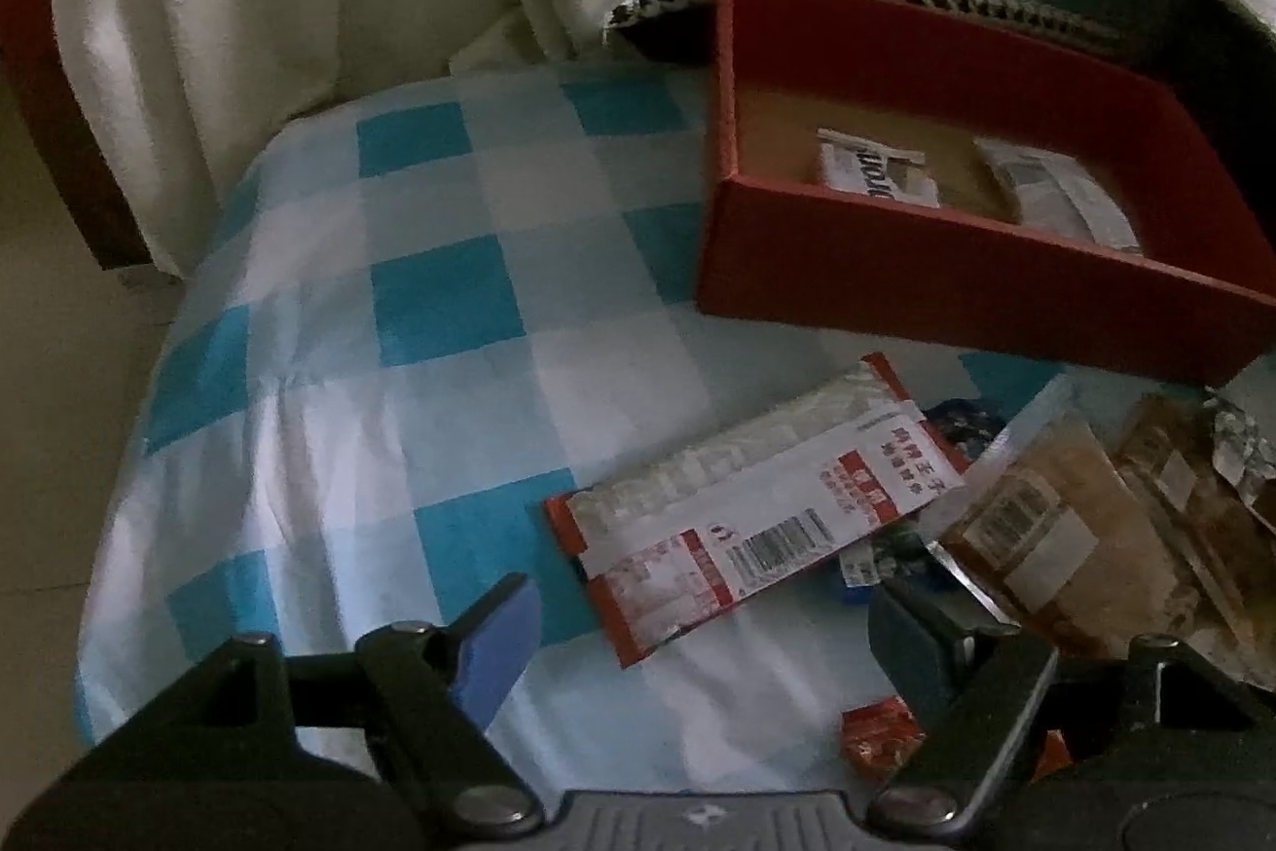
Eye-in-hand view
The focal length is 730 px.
If the robot shifts sideways to the camera's right, does it go toward or away from the white packet at (879,173)? Toward.
If pixels are streamed from the bottom row upward, does the white packet at (879,173) arrive before the long white-and-red packet at (757,514)? No.
If the camera pans left, does the checked cloth at (387,329) leave the frame earlier or later than whatever is at the centre right now? Later.
Moving the small red packet at (879,733) away from the photo's centre by pulling: which side is the puller on, left or right? Right.
